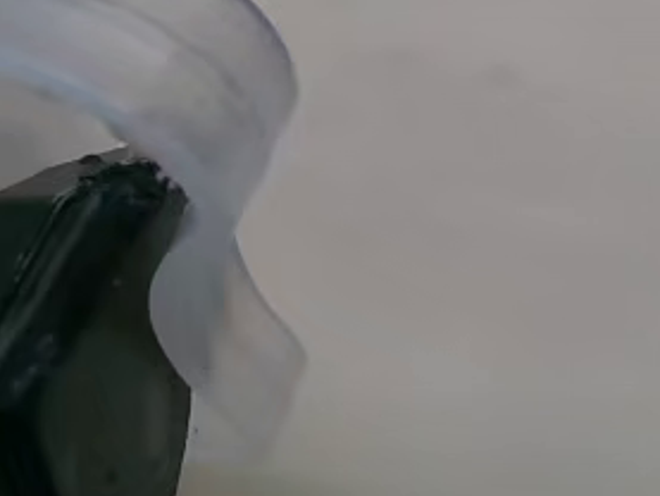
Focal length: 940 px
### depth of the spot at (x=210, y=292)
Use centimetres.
Looks like 8.8 cm.

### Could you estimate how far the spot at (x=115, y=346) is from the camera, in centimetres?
I'd estimate 7.4 cm.

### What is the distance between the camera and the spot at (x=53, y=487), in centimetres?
Close to 6.6 cm.

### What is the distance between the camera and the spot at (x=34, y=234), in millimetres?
That's 72 mm.

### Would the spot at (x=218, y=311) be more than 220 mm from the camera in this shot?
no

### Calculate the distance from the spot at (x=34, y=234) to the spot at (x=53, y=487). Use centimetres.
Close to 1.8 cm.

